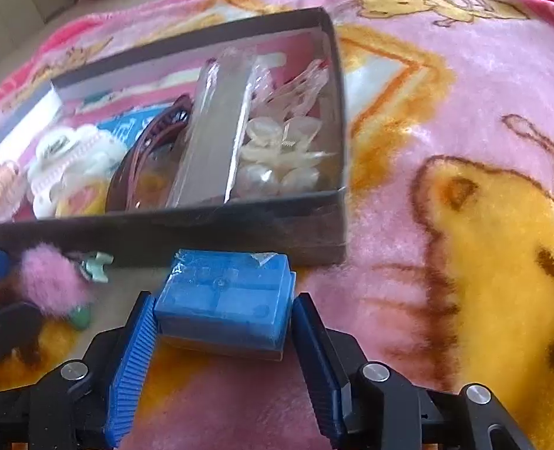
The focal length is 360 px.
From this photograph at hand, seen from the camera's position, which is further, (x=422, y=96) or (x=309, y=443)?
(x=422, y=96)

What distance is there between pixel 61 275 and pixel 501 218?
0.627 ft

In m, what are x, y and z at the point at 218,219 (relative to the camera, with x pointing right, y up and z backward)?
(-0.021, 0.002, -0.128)

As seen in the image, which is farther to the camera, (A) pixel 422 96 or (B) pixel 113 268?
(A) pixel 422 96

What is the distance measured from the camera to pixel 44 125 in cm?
31.5

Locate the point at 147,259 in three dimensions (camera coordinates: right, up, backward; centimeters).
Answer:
(-5.7, -1.6, -15.3)

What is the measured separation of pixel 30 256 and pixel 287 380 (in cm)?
12.5

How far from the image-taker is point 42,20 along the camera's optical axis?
213.8cm

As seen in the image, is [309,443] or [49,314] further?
[49,314]

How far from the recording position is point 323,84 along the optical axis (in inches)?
6.21

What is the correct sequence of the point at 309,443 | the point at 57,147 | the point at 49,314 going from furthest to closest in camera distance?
the point at 57,147, the point at 49,314, the point at 309,443

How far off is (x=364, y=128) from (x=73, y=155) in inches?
6.76

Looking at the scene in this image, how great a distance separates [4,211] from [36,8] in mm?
3076

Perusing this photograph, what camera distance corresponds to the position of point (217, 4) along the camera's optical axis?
0.471m

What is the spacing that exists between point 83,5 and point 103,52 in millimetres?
1388

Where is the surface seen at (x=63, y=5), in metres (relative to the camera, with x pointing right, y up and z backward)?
(-1.588, 1.714, -2.045)

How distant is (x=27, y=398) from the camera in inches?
2.46

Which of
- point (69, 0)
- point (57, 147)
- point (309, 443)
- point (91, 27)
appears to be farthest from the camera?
point (69, 0)

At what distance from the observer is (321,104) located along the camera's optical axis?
156mm

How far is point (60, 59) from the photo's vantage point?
53.5 cm

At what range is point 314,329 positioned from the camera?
0.325ft

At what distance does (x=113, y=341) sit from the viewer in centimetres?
8.8

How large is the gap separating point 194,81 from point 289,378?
0.840ft
